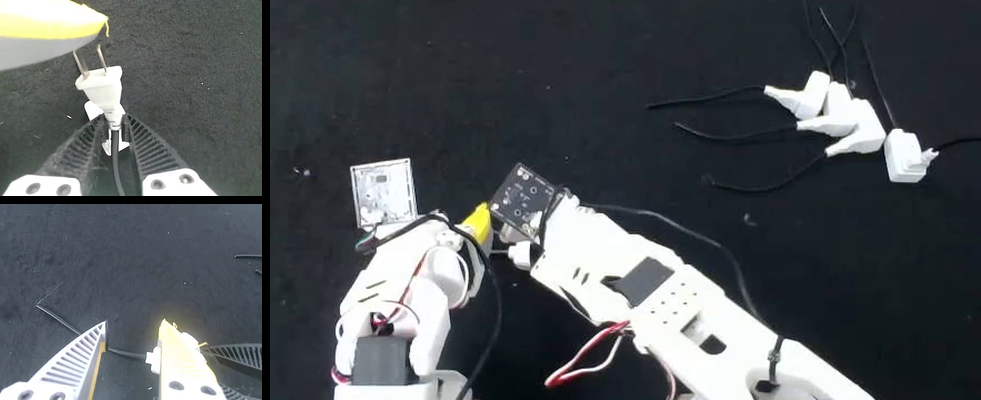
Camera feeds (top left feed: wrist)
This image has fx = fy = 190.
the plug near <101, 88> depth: 0.103 metres
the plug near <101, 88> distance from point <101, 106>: 0.015 metres
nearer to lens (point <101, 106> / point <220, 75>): point <101, 106>
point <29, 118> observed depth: 0.160 metres
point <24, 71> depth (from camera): 0.166 metres
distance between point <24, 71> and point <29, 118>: 0.042 metres
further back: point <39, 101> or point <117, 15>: point <117, 15>
